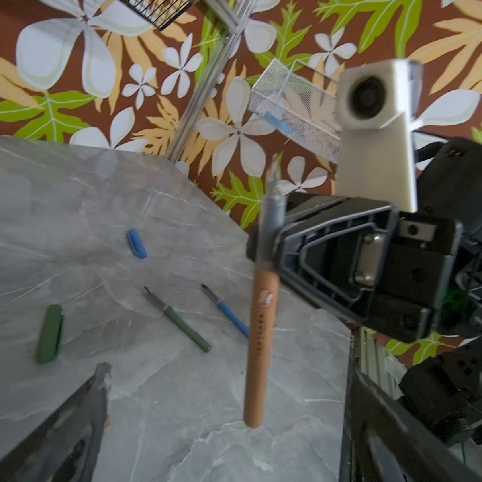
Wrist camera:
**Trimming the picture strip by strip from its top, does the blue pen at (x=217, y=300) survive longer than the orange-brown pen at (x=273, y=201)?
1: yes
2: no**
1

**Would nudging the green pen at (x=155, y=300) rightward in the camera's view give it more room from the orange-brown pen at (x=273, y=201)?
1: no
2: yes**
1

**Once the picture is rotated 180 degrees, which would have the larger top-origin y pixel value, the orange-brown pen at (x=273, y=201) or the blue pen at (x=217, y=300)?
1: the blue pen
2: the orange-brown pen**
2

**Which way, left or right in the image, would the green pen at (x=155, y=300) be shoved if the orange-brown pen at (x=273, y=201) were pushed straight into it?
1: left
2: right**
1

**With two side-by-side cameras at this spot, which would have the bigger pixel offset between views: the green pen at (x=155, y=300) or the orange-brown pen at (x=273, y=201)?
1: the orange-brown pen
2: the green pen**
1

